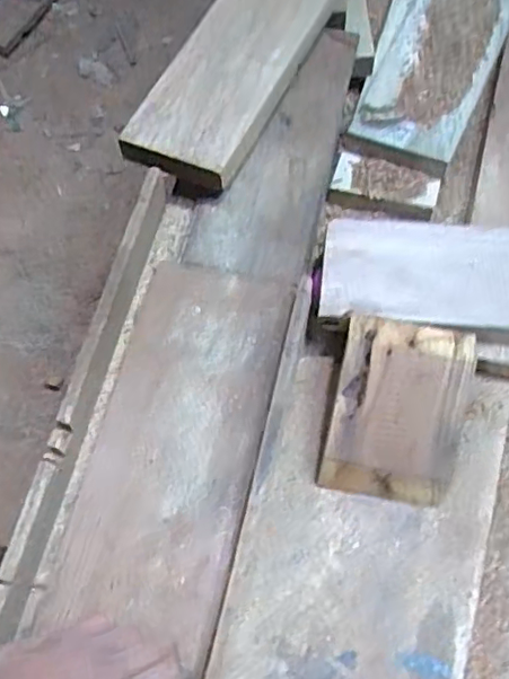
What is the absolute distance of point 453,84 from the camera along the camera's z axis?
28.81 inches

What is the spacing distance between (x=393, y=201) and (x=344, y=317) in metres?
0.180

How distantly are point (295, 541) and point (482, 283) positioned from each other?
10.99 inches

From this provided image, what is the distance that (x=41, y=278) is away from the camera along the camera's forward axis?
1.403 metres

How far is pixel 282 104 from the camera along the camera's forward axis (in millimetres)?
693

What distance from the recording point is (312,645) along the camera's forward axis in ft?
1.678

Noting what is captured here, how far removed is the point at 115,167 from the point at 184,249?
3.163 feet

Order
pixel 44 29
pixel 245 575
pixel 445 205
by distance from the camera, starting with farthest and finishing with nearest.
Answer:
1. pixel 44 29
2. pixel 445 205
3. pixel 245 575

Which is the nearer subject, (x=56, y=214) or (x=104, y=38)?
(x=56, y=214)

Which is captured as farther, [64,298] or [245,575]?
[64,298]

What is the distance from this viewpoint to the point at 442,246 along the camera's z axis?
62.3cm

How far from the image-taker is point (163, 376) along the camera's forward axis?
1.821ft

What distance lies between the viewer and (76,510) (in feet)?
1.667

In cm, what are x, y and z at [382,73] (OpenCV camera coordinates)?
(14.0, -29.0, 76.1)

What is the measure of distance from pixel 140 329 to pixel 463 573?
0.339m

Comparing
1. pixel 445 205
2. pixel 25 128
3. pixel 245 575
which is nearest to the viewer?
pixel 245 575

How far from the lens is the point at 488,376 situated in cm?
62.5

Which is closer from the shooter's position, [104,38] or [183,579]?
[183,579]

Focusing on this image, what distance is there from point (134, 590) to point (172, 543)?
42 mm

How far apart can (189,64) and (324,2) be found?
0.170 metres

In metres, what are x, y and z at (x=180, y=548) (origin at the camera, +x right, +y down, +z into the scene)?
(-0.055, 0.155, 0.484)

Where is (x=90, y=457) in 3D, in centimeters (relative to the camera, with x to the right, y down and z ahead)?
(-13.0, 9.4, 52.6)

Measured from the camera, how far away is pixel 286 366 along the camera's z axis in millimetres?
528
